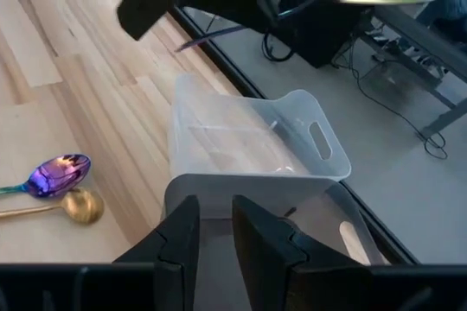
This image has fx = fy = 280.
[request] To place the iridescent spoon located at (59,174) at the horizontal centre of the image, should we move it left or right?
[A] left
[B] right
[reply] B
[request] Does the gripper overshoot the iridescent spoon located at (59,174) with its fingertips when it advances 0.4 metres in its pointing direction?
[A] Yes
[B] No
[reply] A
